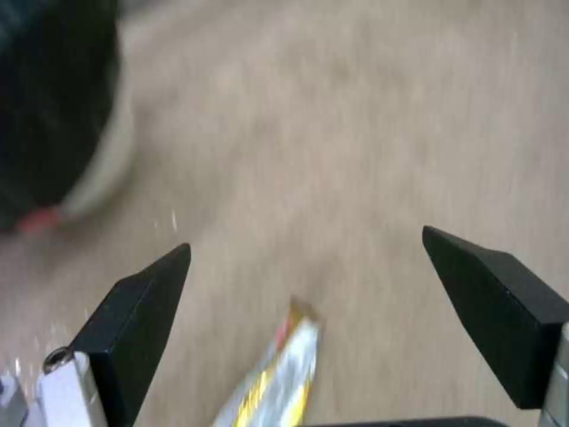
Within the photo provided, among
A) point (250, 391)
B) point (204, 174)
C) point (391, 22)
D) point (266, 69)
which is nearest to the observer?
point (250, 391)

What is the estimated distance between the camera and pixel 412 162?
19.92 inches

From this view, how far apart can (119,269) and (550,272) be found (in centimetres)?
58.9

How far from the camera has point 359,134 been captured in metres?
0.54

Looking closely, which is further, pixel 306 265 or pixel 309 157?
pixel 309 157

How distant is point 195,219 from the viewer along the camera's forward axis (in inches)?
17.29

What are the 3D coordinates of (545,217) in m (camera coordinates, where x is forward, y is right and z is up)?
(0.444, 0.400, -0.008)

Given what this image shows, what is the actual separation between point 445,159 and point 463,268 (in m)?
0.47

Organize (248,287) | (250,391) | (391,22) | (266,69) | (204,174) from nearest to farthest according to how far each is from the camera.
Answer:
(250,391) → (248,287) → (204,174) → (266,69) → (391,22)

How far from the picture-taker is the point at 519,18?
0.80 meters

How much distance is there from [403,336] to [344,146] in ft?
0.88

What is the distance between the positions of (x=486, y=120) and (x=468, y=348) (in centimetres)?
38.6

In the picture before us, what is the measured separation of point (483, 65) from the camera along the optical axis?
673mm

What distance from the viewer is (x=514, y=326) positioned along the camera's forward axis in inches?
3.09

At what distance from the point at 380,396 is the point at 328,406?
0.189 ft

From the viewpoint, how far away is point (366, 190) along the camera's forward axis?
1.546ft

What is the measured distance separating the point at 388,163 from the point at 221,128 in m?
0.31

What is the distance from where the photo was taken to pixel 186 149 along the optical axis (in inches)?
20.47

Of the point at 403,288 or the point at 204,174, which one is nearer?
the point at 403,288

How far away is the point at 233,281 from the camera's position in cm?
38.8

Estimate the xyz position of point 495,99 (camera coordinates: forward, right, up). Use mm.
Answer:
(604, 440, 174)

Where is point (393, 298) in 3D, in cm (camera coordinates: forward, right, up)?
(37.6, 14.1, -8.5)

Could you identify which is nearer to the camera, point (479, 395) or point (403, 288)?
point (479, 395)
